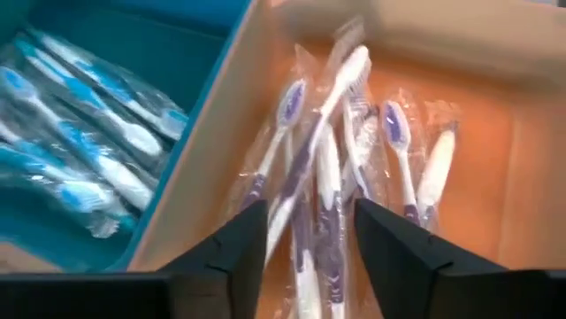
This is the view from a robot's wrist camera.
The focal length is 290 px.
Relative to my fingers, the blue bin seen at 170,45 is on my left.
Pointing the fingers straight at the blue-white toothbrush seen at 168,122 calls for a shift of 3.7 inches left and 0.4 inches up.
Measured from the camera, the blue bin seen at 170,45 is 9.1 inches away.
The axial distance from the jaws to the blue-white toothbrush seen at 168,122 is 3.9 inches.
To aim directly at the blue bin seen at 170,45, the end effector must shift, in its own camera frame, up.
